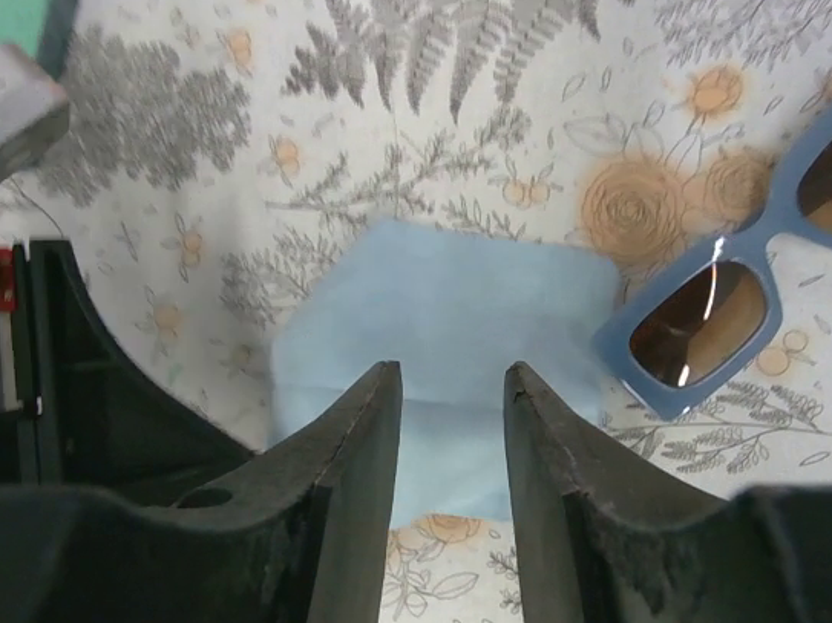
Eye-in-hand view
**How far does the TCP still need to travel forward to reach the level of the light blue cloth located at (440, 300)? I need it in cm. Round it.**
~9 cm

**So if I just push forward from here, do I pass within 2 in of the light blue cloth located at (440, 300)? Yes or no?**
no

